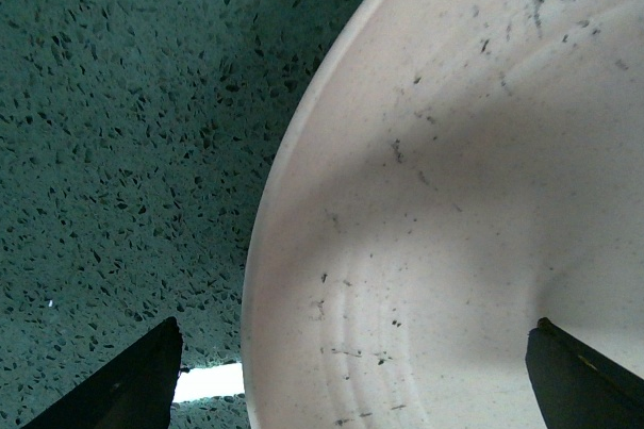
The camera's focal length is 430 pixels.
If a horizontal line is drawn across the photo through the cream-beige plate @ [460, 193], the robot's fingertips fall below it.
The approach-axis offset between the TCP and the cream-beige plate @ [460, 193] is 2.0 centimetres.
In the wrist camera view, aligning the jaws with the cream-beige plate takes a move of 2.7 centimetres right and 2.8 centimetres up.
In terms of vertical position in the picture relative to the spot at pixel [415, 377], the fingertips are further up.
